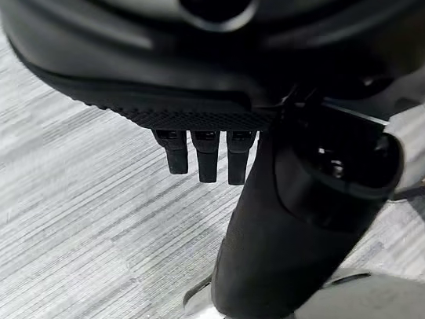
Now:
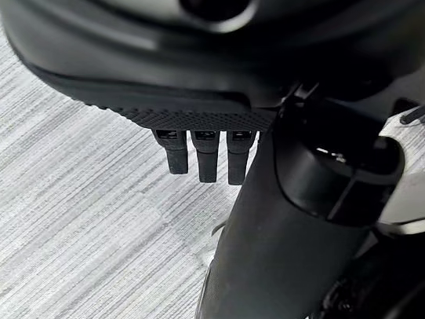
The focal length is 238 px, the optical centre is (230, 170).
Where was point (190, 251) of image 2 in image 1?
[156, 314]
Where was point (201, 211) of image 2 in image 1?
[174, 268]
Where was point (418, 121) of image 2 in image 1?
[405, 200]
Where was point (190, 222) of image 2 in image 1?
[160, 280]
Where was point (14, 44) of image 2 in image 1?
on the gripper
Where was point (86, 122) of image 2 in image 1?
[60, 154]
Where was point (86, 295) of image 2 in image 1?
out of view
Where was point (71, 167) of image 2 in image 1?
[35, 203]
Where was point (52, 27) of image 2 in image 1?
on the gripper
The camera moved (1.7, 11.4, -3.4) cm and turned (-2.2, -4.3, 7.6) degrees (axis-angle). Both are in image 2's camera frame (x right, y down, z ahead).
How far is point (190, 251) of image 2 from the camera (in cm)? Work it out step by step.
Same point in image 1: (156, 314)
Lens distortion: small
Corrected for the turn = (156, 314) rotated by (2.2, 4.3, -7.6) degrees = (195, 306)
Shift in y = 306 - 251 = 55 px
Pixels from centre = 306 - 170 = 136 px
Depth = (focal length · move down - pixels from centre · move ahead) / shift = (238 · 11.4 - 136 · (-3.4)) / 55 = (2713.2 - (-462.4)) / 55 = 3175.6 / 55 = 57.7 cm
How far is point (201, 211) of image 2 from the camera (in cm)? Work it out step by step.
Same point in image 1: (174, 268)
Lens distortion: small
Corrected for the turn = (174, 268) rotated by (2.2, 4.3, -7.6) degrees = (206, 262)
Shift in y = 262 - 211 = 51 px
Pixels from centre = 262 - 170 = 92 px
Depth = (focal length · move down - pixels from centre · move ahead) / shift = (238 · 11.4 - 92 · (-3.4)) / 51 = (2713.2 - (-312.8)) / 51 = 3026 / 51 = 59.3 cm
